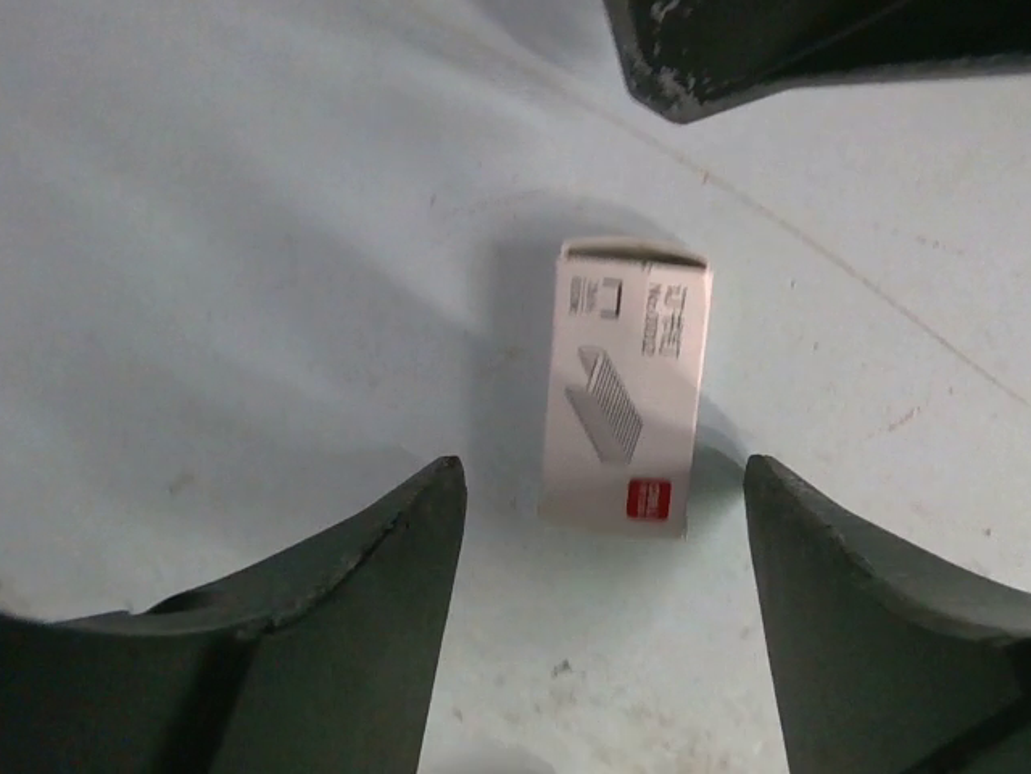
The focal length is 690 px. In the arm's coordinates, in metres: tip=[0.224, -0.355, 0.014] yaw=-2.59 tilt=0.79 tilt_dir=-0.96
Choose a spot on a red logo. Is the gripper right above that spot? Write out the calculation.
Red logo: pixel (651, 491)
Going straight down, the gripper lands at: (604, 470)
Gap right in the image ~ 0.010 m
Gap up in the image ~ -0.001 m
Image right, in the arm's axes = (cos(yaw), sin(yaw)) = (cos(-2.59), sin(-2.59)) = (-0.852, -0.524)
Image up, in the arm's axes = (-sin(yaw), cos(yaw)) = (0.524, -0.852)
Move = gap right * image right + gap up * image up = 0.010 * (-0.852, -0.524) + (-0.001) * (0.524, -0.852) = (-0.009, -0.004) m
Target = tip + move = (0.224, -0.355) + (-0.009, -0.004) = (0.215, -0.359) m
Length of the move = sqrt((-0.009)**2 + (-0.004)**2) = 0.010 m
Lined up (within 0.02 m)? 0.010 < 0.02, so yes
